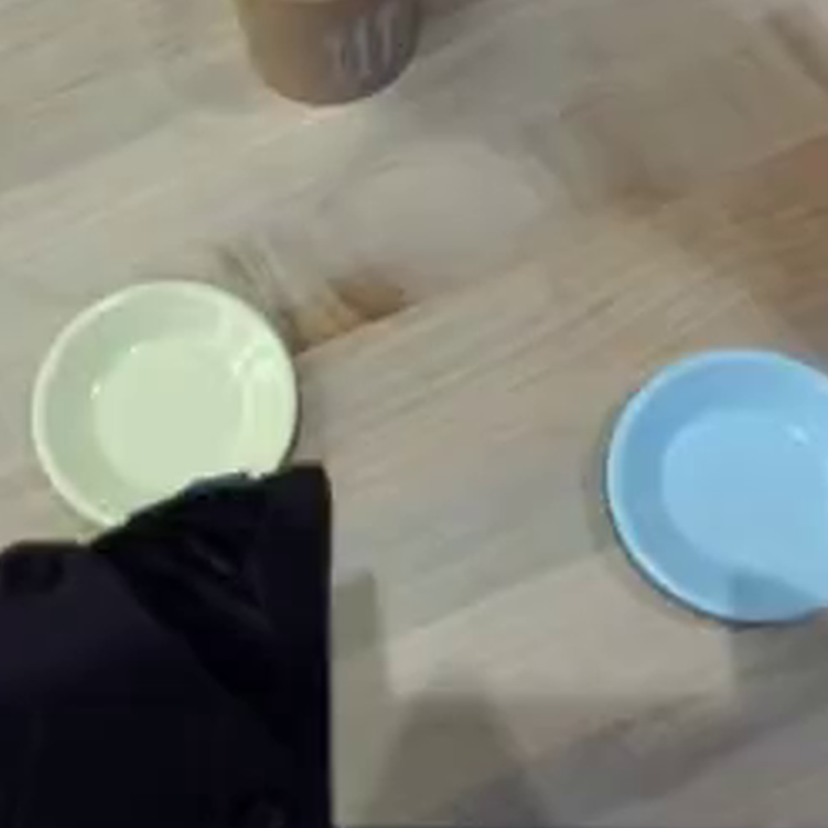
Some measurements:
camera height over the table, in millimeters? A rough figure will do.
355
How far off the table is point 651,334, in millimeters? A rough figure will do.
0
